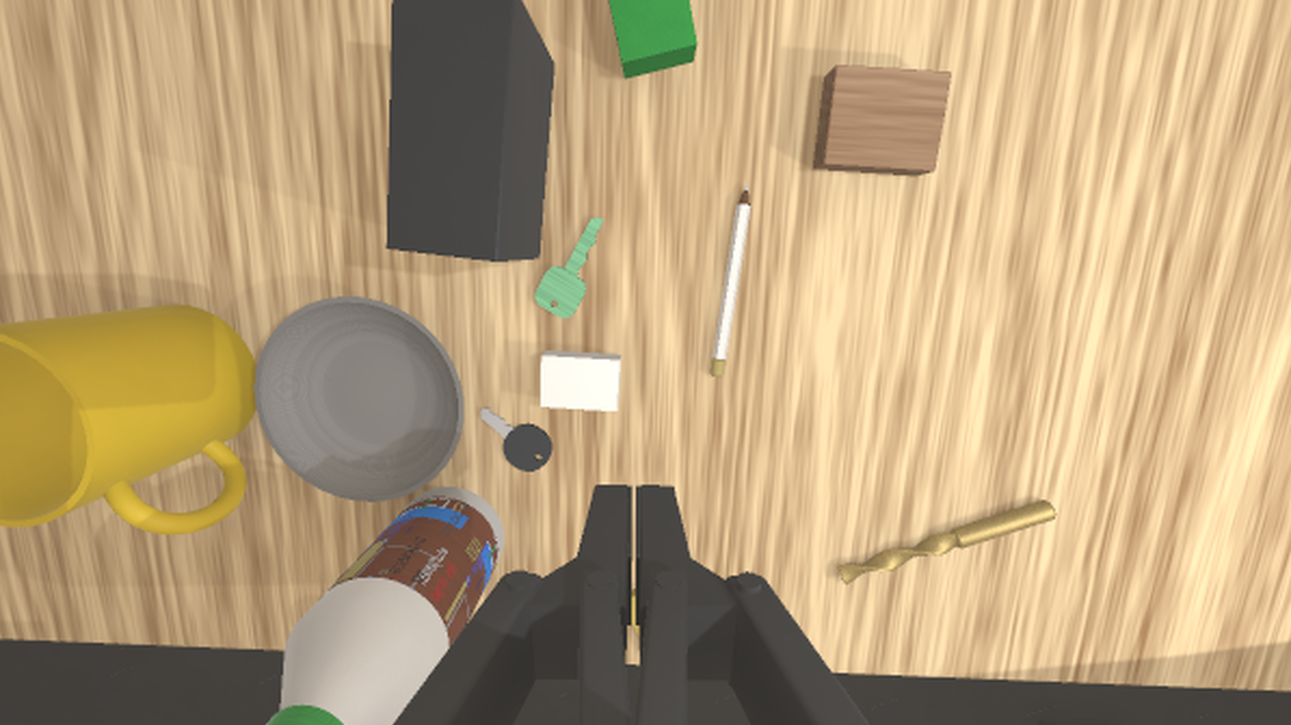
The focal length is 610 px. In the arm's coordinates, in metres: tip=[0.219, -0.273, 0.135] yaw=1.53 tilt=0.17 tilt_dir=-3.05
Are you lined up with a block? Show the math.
Block: pixel (580, 379)
Spot straight below the gripper: (643, 371)
Offset right in the image ≈ -0.032 m
Offset up in the image ≈ -0.001 m
Image right, in the arm's axes = (cos(yaw), sin(yaw)) = (cos(1.53), sin(1.53)) = (0.041, 0.999)
Image up, in the arm's axes = (-sin(yaw), cos(yaw)) = (-0.999, 0.041)
Move = offset right * image right + offset up * image up = -0.032 * (0.041, 0.999) + (-0.001) * (-0.999, 0.041) = (0.000, -0.032) m
New position = tip + move = (0.219, -0.273) + (0.000, -0.032) = (0.219, -0.305) m
Distance to move = sqrt(0.000^2 + (-0.032)^2) = 0.032 m
Lined up (within 0.02 m)? 0.032 >= 0.02, so no
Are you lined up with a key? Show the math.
Key: pixel (567, 278)
Spot straight below the gripper: (643, 371)
Offset right in the image ≈ -0.040 m
Offset up in the image ≈ 0.050 m
Image right, in the arm's axes = (cos(yaw), sin(yaw)) = (cos(1.53), sin(1.53)) = (0.041, 0.999)
Image up, in the arm's axes = (-sin(yaw), cos(yaw)) = (-0.999, 0.041)
Move = offset right * image right + offset up * image up = -0.040 * (0.041, 0.999) + 0.050 * (-0.999, 0.041) = (-0.052, -0.038) m
New position = tip + move = (0.219, -0.273) + (-0.052, -0.038) = (0.167, -0.311) m
Distance to move = sqrt((-0.052)^2 + (-0.038)^2) = 0.064 m
Lined up (within 0.02 m)? 0.064 >= 0.02, so no
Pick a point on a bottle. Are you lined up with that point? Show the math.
Bottle: pixel (377, 635)
Spot straight below the gripper: (643, 371)
Offset right in the image ≈ -0.098 m
Offset up in the image ≈ -0.078 m
Image right, in the arm's axes = (cos(yaw), sin(yaw)) = (cos(1.53), sin(1.53)) = (0.041, 0.999)
Image up, in the arm's axes = (-sin(yaw), cos(yaw)) = (-0.999, 0.041)
Move = offset right * image right + offset up * image up = -0.098 * (0.041, 0.999) + (-0.078) * (-0.999, 0.041) = (0.074, -0.101) m
New position = tip + move = (0.219, -0.273) + (0.074, -0.101) = (0.293, -0.374) m
Distance to move = sqrt(0.074^2 + (-0.101)^2) = 0.125 m
Lined up (within 0.02 m)? 0.125 >= 0.02, so no
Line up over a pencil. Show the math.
Pencil: pixel (731, 284)
Spot straight below the gripper: (643, 371)
Offset right in the image ≈ 0.046 m
Offset up in the image ≈ 0.048 m
Image right, in the arm's axes = (cos(yaw), sin(yaw)) = (cos(1.53), sin(1.53)) = (0.041, 0.999)
Image up, in the arm's axes = (-sin(yaw), cos(yaw)) = (-0.999, 0.041)
Move = offset right * image right + offset up * image up = 0.046 * (0.041, 0.999) + 0.048 * (-0.999, 0.041) = (-0.046, 0.048) m
New position = tip + move = (0.219, -0.273) + (-0.046, 0.048) = (0.173, -0.225) m
Distance to move = sqrt((-0.046)^2 + 0.048^2) = 0.066 m
Already lined up (within 0.02 m)? 0.066 >= 0.02, so no
